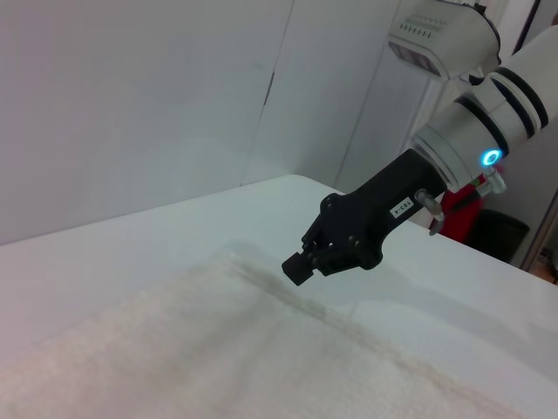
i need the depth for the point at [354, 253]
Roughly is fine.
399 millimeters

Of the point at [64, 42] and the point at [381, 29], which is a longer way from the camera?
the point at [381, 29]

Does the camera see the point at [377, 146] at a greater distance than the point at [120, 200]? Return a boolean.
true

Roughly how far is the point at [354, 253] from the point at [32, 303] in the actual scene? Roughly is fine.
230 millimeters

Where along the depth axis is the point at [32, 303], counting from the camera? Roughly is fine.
366 millimeters

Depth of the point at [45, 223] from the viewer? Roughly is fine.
453 millimeters

